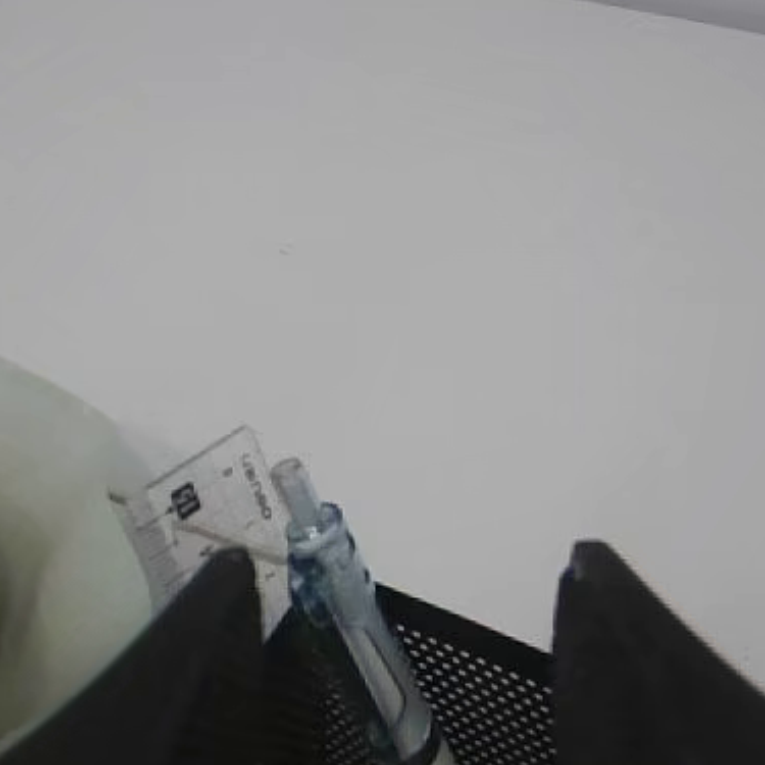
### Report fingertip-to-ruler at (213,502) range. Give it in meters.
0.056

